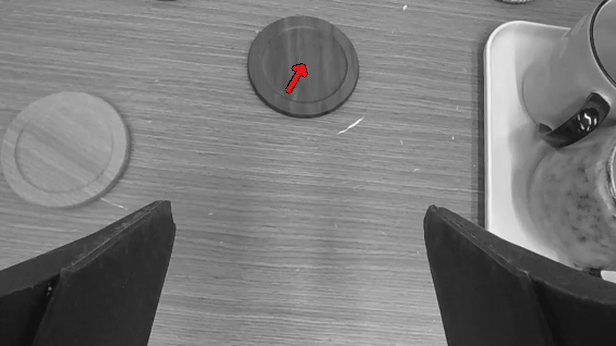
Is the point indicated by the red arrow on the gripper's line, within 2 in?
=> No
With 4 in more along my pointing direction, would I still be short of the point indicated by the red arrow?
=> Yes
